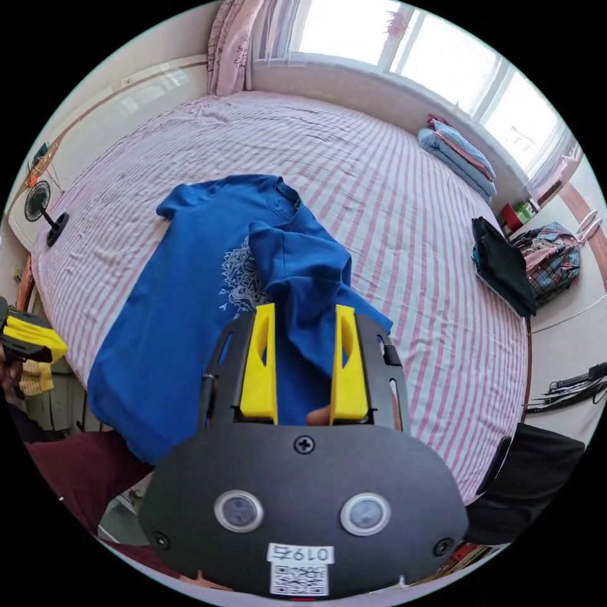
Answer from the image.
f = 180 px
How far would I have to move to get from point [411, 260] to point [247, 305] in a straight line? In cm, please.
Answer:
Approx. 43.9 centimetres.
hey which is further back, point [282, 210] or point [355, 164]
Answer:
Point [355, 164].
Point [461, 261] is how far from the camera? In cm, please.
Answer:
Approx. 48.1 centimetres.
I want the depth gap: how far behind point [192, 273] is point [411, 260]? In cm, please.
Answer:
Approx. 10.4 centimetres.
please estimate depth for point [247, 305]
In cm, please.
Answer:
Approx. 32.0 centimetres.
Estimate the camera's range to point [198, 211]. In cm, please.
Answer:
Approx. 38.6 centimetres.
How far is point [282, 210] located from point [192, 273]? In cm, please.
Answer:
Approx. 26.1 centimetres.
